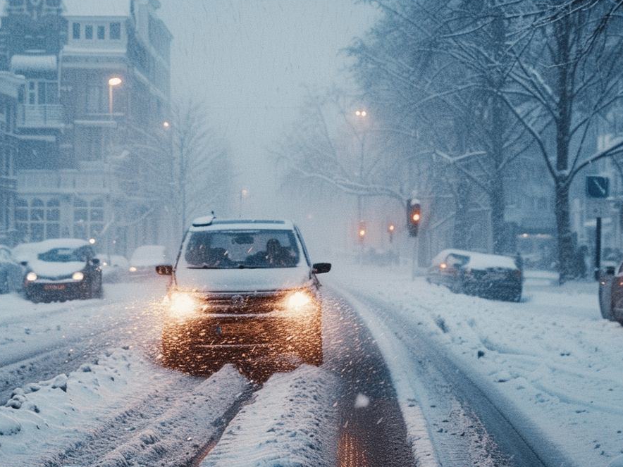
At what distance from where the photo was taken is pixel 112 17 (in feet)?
206

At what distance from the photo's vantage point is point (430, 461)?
5.85 m

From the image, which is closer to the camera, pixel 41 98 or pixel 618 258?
pixel 618 258

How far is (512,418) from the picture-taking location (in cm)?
775

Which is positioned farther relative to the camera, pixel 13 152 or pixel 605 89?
pixel 13 152

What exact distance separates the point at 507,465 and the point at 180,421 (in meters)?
2.59

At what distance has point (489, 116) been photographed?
33781 mm

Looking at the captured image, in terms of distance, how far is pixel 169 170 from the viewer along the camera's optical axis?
60.4m

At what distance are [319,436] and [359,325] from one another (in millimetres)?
9745

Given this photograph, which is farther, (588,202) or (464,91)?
(464,91)

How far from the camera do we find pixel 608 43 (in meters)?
29.4

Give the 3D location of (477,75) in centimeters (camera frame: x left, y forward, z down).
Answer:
(-494, 2638, -474)

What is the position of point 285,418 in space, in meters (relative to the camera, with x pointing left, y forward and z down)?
(0.21, 6.88, 1.48)

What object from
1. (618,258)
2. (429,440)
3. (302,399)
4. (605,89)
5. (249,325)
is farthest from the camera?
(618,258)

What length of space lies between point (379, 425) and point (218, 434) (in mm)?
1402

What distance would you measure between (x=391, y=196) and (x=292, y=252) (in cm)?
3289

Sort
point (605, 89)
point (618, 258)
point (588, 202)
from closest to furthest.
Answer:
point (588, 202), point (605, 89), point (618, 258)

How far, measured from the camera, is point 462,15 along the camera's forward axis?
16.6m

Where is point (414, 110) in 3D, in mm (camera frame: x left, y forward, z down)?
(-3577, 30751, -4327)

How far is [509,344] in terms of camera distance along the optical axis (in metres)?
13.4

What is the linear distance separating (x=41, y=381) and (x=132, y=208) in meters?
51.9

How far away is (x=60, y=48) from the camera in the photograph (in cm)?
6297

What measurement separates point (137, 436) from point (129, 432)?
0.30m
